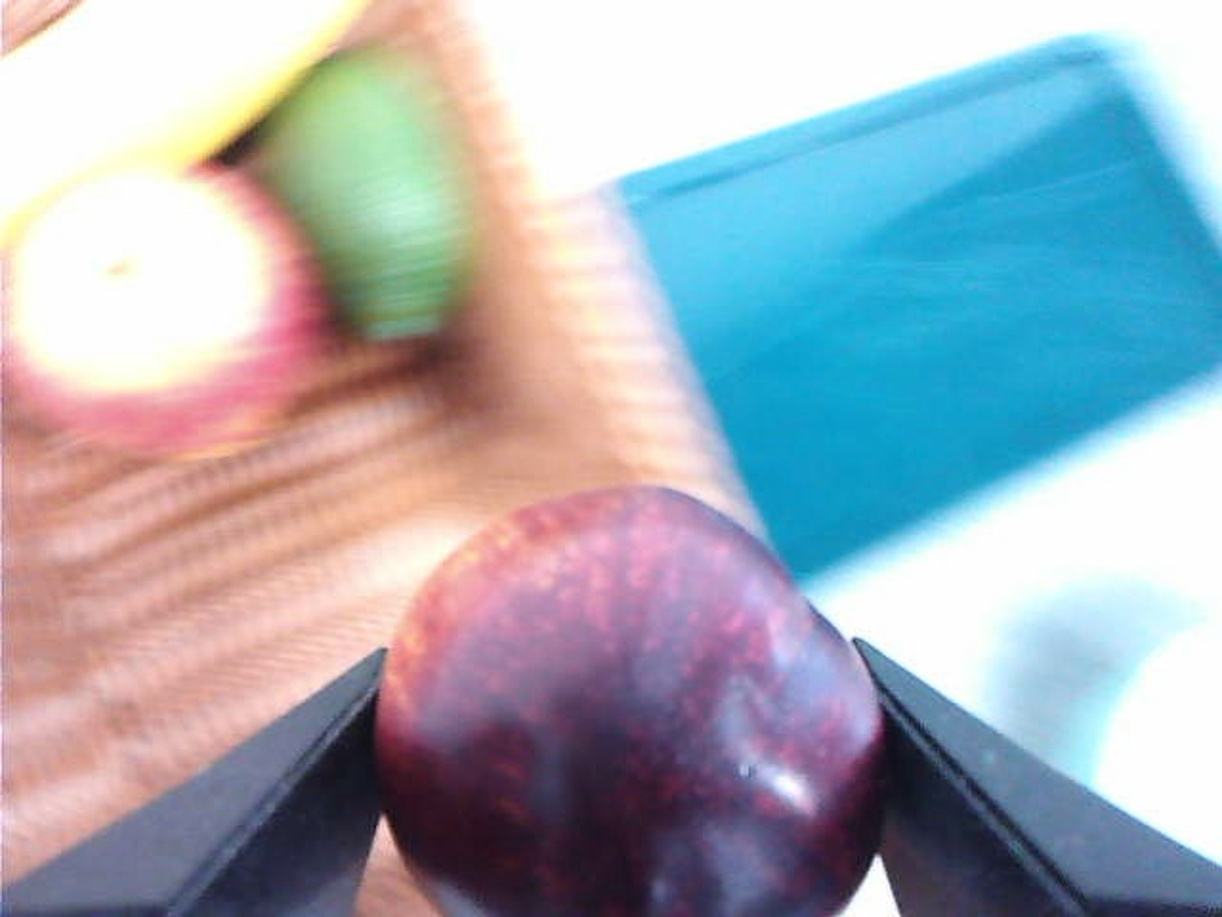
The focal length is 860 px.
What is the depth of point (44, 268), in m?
0.20
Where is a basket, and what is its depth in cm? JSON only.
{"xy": [209, 574], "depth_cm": 25.5}
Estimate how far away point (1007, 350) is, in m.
0.33
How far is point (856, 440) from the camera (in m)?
0.31
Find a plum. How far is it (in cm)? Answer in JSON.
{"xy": [627, 707], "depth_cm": 8.8}
